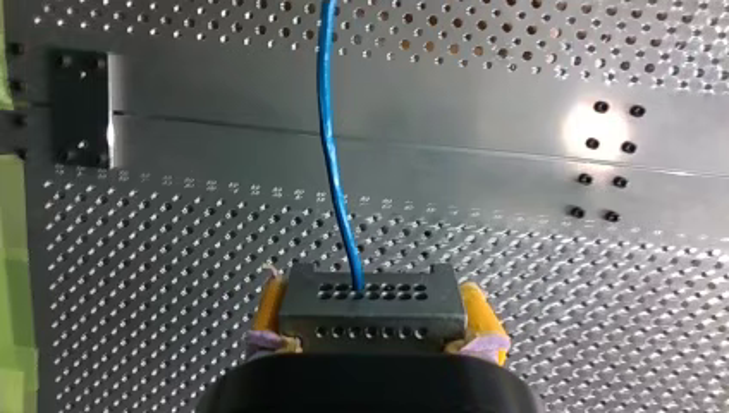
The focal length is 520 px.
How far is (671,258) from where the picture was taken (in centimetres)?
46.4

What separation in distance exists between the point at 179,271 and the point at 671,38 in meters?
0.47

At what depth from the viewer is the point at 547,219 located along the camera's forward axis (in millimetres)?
460

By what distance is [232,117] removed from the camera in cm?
45.0

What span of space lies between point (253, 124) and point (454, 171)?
7.09 inches

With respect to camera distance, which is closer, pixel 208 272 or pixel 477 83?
pixel 477 83

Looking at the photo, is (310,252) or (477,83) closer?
(477,83)

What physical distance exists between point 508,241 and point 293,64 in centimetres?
24.4

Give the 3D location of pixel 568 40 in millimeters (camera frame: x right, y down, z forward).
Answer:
(163, -146, 420)

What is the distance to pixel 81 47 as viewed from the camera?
0.44m

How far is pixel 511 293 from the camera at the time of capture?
18.88 inches

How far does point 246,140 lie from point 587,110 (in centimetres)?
29.1

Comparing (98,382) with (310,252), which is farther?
(98,382)

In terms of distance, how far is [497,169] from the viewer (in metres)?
0.45

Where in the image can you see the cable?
(330, 155)

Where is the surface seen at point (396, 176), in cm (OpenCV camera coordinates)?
(2.6, -4.0, 45.6)

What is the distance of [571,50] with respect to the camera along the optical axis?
0.42 metres

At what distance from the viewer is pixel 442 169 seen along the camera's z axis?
45.3 centimetres
